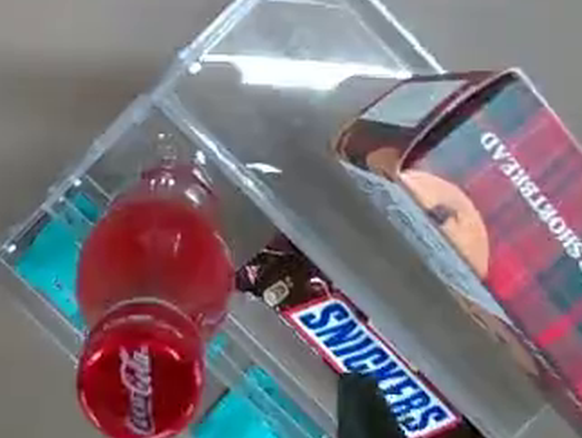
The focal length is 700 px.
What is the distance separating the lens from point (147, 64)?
393 mm

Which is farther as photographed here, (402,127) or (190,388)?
(402,127)

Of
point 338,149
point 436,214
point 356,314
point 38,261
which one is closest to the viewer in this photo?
point 436,214

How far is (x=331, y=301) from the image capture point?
32.9cm

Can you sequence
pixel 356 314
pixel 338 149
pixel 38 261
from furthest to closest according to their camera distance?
1. pixel 38 261
2. pixel 356 314
3. pixel 338 149

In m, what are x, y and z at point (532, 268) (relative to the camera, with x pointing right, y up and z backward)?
(0.060, -0.012, -0.189)

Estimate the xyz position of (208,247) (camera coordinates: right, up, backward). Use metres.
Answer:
(-0.025, -0.008, -0.214)

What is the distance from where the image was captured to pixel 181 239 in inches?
8.15

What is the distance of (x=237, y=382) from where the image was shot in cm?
42.1

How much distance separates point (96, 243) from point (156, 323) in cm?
6.1

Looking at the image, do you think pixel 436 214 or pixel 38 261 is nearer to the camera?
pixel 436 214

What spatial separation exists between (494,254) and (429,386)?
6.79 inches

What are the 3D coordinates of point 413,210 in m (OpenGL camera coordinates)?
(0.032, 0.003, -0.197)

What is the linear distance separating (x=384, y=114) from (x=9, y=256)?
26.9 centimetres

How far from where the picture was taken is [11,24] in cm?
37.5

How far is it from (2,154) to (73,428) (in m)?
0.174

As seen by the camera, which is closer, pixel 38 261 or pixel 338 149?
pixel 338 149

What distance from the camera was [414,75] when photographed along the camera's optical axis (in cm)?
25.2

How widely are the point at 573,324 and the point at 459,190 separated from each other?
46 mm

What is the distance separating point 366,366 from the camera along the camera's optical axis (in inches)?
13.25

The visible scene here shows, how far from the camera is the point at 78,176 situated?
395 mm

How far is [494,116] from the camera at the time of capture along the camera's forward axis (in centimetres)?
18.1

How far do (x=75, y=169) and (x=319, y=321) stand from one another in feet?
0.553
